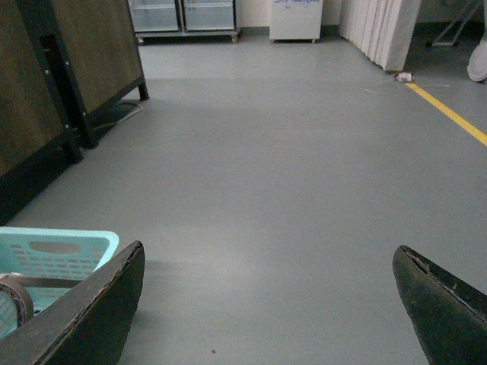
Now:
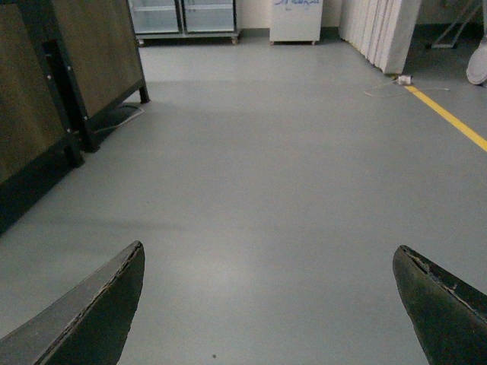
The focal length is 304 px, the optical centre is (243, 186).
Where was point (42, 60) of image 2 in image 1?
[40, 55]
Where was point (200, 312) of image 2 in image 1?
[199, 308]
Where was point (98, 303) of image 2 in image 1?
on the gripper
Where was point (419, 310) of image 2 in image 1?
on the gripper
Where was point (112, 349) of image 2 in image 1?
on the gripper
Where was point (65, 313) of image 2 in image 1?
on the gripper
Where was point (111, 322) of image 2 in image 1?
on the gripper
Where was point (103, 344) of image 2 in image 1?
on the gripper
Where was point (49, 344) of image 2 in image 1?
on the gripper
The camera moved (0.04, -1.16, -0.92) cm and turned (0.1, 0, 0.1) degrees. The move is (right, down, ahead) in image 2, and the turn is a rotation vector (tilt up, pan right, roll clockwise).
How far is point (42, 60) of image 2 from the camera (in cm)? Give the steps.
Same point in image 1: (40, 55)
Lens distortion: small
Without the rotation = (40, 55) rotated by (-0.1, 0, -0.1) degrees = (40, 56)
Shift in y = 56 - 60 = -4 px, too small to triangulate
Depth: about 102.9 cm
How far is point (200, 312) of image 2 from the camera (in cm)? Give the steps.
Same point in image 1: (199, 308)
Lens distortion: small
Without the rotation = (199, 308) rotated by (-0.1, 0, -0.1) degrees = (199, 309)
Shift in y = 309 - 312 = -3 px, too small to triangulate
Depth: about 66.0 cm
